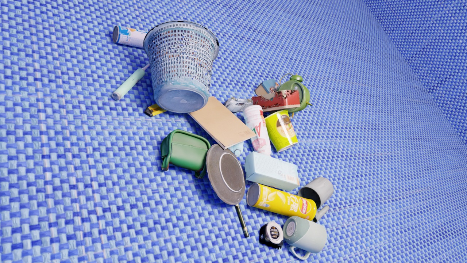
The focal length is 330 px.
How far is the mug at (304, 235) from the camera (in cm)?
97.1
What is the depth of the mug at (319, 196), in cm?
110.5
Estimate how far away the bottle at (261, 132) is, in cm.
111.0
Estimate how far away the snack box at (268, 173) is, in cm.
102.3
